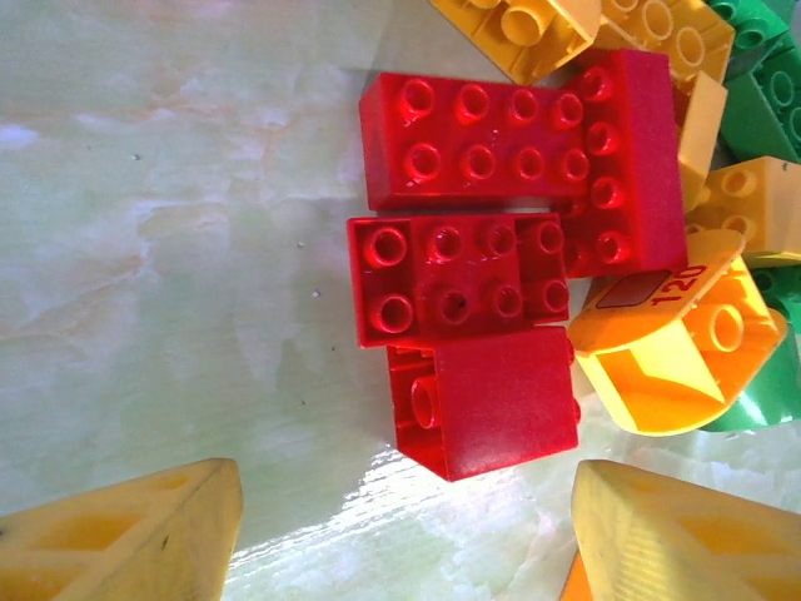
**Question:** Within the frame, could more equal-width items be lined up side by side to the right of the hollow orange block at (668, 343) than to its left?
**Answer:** No.

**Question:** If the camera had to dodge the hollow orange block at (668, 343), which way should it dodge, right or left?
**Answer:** Left.

